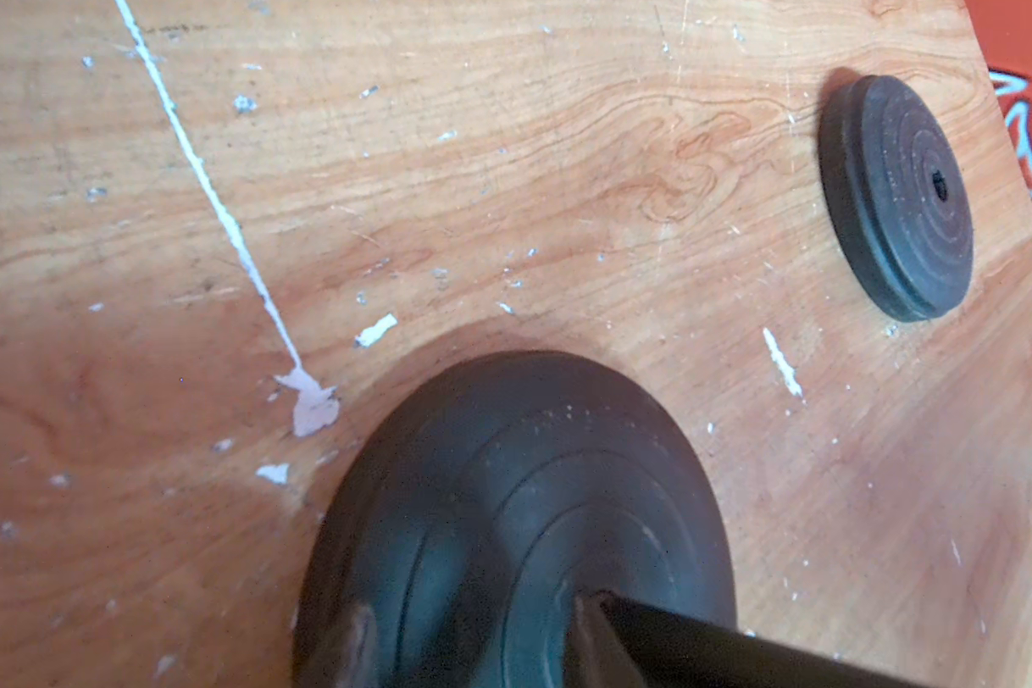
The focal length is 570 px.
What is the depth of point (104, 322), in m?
0.097
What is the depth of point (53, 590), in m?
0.088
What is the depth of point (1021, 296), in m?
0.360
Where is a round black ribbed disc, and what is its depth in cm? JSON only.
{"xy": [894, 187], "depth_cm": 23.8}
